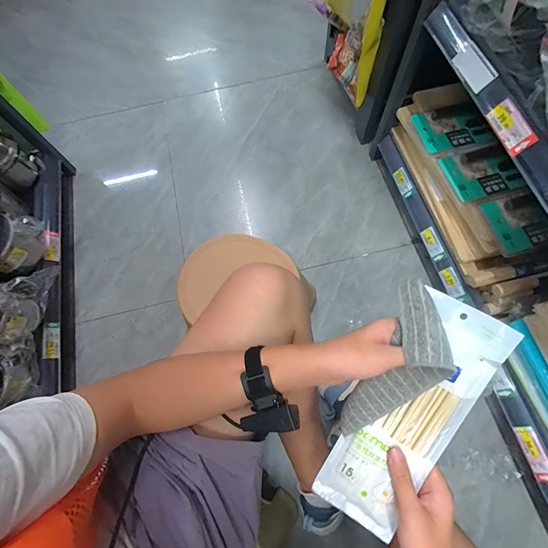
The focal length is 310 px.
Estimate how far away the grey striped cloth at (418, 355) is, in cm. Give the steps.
Edge pixels: (420, 281), (345, 436)
Actual size ~ 20.0 cm
Size in the image = sqrt((420 - 345)**2 + (436 - 281)**2) = 172 px
Depth = focal length * actual size / size in the image = 310 * 20.0 / 172 = 36.0 cm
